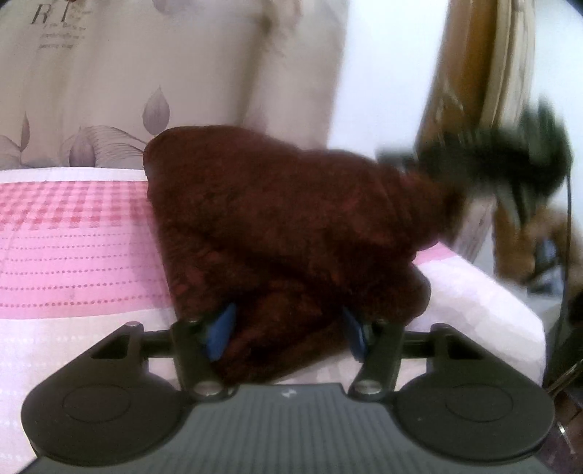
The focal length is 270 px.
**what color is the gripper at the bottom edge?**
It's mostly black with some blue at the fingertips.

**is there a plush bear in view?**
No, no plush bear

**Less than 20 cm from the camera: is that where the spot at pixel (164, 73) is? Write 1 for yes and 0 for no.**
0

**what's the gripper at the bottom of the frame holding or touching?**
Its fingertips are at the bunched cloth, but I can't tell if they're actually gripping it.

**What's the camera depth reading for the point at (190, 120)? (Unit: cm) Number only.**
45.2

